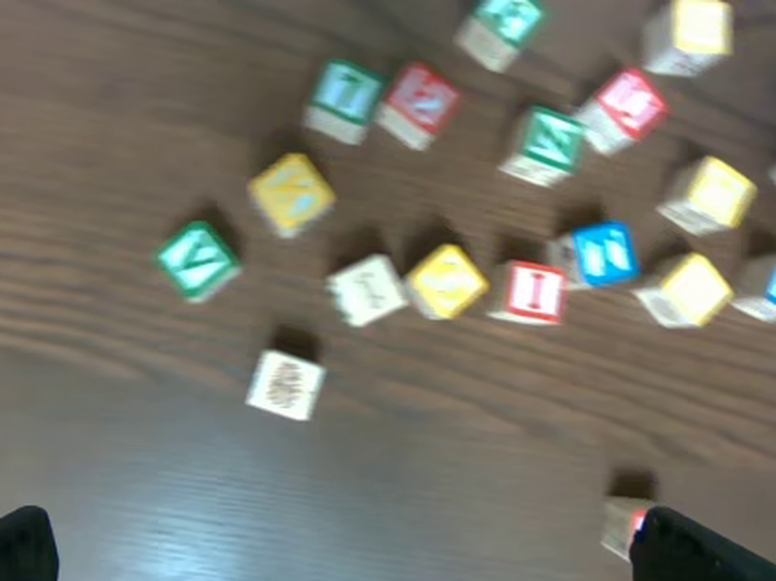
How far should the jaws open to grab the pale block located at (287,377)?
34 millimetres.

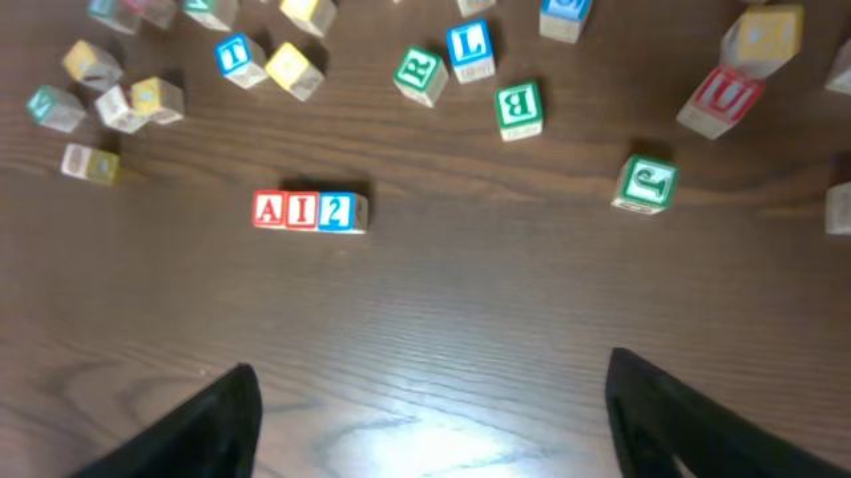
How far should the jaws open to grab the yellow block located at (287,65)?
30 millimetres.

